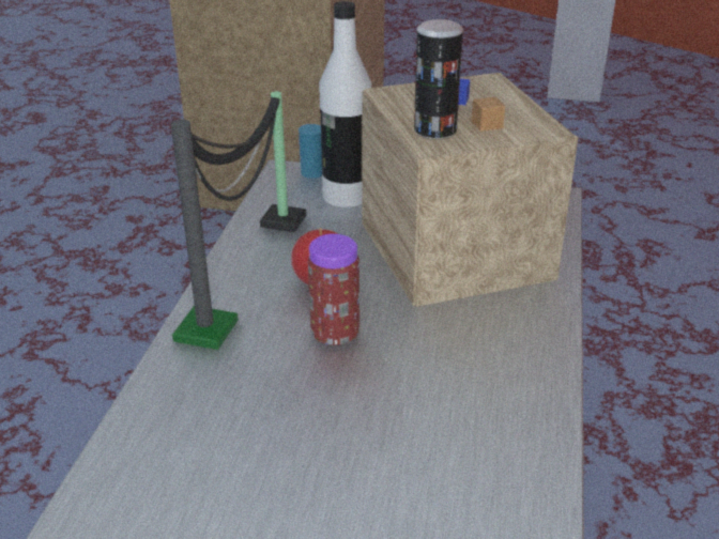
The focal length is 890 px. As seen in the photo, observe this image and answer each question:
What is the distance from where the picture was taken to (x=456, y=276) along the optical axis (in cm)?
114.5

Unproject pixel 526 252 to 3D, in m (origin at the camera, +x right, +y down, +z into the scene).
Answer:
(0.219, -0.022, 1.160)

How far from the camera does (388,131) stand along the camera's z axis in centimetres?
112.7

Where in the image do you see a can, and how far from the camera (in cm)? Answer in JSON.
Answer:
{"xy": [438, 78], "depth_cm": 103.3}

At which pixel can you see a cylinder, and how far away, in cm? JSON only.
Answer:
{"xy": [310, 151], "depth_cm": 142.1}

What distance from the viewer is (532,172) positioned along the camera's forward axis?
109.3cm

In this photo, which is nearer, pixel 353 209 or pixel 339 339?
pixel 339 339

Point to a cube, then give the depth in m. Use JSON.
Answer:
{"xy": [488, 113], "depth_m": 1.091}

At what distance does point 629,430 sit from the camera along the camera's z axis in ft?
6.55

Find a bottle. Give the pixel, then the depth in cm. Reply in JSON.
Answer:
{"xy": [342, 112], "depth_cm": 128.3}

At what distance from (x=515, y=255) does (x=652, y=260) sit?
61.63 inches

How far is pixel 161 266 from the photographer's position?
2.56m

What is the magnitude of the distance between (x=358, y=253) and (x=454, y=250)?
182 millimetres

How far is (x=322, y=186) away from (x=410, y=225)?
31.2 centimetres

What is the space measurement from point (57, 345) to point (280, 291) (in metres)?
1.27

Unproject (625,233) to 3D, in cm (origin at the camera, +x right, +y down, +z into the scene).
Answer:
(81.0, -10.9, 270.5)

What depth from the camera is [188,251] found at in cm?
103.5

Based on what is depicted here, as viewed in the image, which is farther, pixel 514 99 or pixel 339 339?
pixel 514 99

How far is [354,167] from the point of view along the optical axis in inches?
52.52

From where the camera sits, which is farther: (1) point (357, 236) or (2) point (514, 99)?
(1) point (357, 236)

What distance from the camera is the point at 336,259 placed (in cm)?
101.3
